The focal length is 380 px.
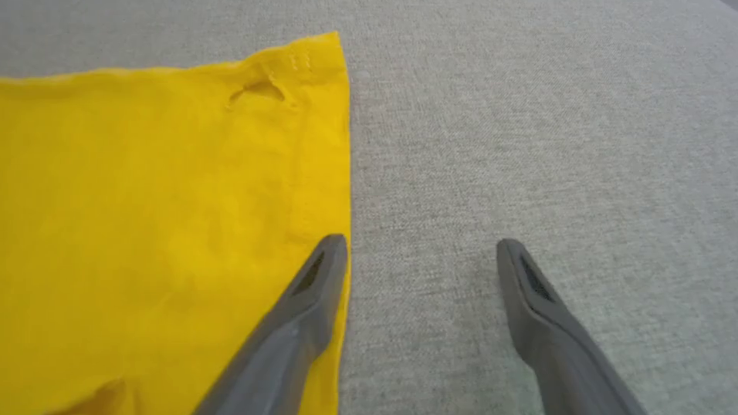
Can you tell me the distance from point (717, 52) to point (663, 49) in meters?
0.034

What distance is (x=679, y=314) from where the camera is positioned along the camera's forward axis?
92 millimetres

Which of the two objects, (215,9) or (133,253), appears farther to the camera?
(215,9)

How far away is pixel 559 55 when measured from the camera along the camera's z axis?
167mm

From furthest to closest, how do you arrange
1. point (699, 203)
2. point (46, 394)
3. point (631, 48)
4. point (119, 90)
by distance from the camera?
1. point (631, 48)
2. point (119, 90)
3. point (699, 203)
4. point (46, 394)

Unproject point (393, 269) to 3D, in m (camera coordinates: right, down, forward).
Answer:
(0.007, 0.017, 0.101)

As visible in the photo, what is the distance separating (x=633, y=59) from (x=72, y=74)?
0.244 meters

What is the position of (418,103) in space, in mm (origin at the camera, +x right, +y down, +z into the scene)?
(19, -39, 143)

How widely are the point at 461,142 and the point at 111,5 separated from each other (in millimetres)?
199

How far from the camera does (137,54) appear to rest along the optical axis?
0.550 feet

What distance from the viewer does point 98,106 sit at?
141mm

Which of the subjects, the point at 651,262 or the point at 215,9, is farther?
the point at 215,9

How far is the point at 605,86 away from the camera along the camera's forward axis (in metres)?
0.153

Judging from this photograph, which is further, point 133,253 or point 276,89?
point 276,89

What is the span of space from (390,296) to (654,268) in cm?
7.6

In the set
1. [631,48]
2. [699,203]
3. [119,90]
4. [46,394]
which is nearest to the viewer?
[46,394]

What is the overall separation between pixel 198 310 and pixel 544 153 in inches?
4.53

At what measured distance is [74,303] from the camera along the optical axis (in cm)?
9.6

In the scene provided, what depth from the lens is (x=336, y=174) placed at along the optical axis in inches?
4.62

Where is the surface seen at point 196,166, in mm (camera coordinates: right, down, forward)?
(-52, -12, 120)

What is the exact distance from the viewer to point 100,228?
0.109m

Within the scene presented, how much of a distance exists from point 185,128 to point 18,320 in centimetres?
6.8

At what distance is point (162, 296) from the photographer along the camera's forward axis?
0.315 ft
